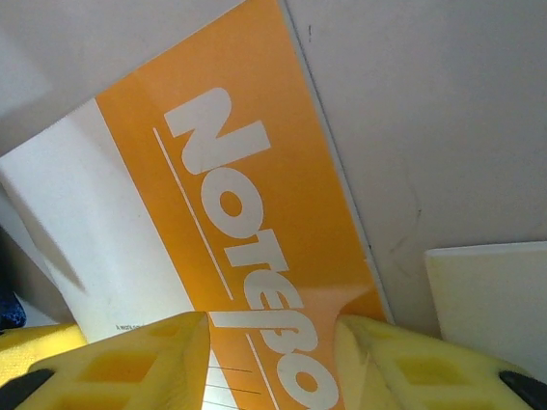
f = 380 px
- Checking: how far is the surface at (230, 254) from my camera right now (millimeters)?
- Roughly 101 mm.
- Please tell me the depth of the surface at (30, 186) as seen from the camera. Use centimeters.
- Roughly 14.2 cm.
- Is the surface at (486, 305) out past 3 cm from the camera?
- yes
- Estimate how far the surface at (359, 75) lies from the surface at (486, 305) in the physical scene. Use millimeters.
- Close to 49 mm.
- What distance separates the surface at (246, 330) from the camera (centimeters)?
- Estimated at 11.0 cm.
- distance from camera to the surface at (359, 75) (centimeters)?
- About 6.7 cm from the camera.
